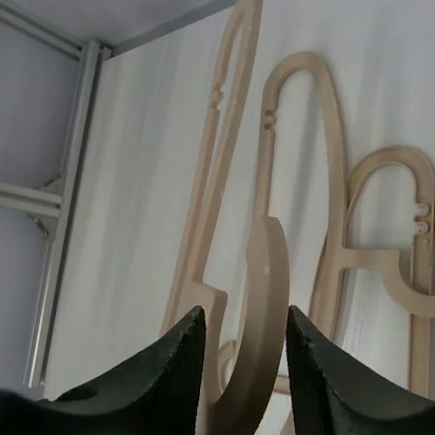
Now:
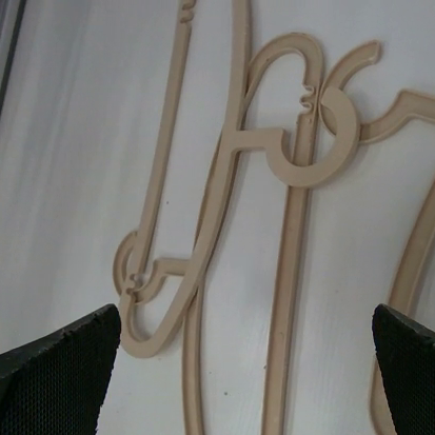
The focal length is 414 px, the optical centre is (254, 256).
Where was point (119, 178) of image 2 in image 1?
[209, 283]
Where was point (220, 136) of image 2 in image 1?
[323, 251]
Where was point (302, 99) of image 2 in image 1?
[416, 218]
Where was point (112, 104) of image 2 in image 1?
[194, 206]
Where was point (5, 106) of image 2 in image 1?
[79, 200]
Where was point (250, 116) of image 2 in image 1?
[352, 230]
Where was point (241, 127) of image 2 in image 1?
[346, 244]
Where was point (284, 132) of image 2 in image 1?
[400, 254]
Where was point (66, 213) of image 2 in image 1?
[153, 314]
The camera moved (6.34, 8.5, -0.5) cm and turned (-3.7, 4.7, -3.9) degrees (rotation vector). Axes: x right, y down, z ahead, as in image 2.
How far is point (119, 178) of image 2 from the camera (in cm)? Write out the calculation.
Match in image 1: (209, 283)
Lens distortion: small
Without the rotation = (209, 283) rotated by (3.7, -4.7, 3.9) degrees = (174, 252)
Parallax in y = 252 - 178 = 74 px
Pixels from centre = 252 - 256 = -4 px
Depth = (focal length * move down - pixels from centre * move ahead) / parallax = (414 * 8.5 - (-4) * (-0.5)) / 74 = (3519 - 2) / 74 = 3517 / 74 = 47.5 cm
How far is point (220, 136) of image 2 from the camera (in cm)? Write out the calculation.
Match in image 1: (323, 251)
Lens distortion: small
Without the rotation = (323, 251) rotated by (3.7, -4.7, 3.9) degrees = (290, 228)
Parallax in y = 228 - 136 = 92 px
Pixels from centre = 228 - 256 = -28 px
Depth = (focal length * move down - pixels from centre * move ahead) / parallax = (414 * 8.5 - (-28) * (-0.5)) / 92 = (3519 - 14) / 92 = 3505 / 92 = 38.1 cm
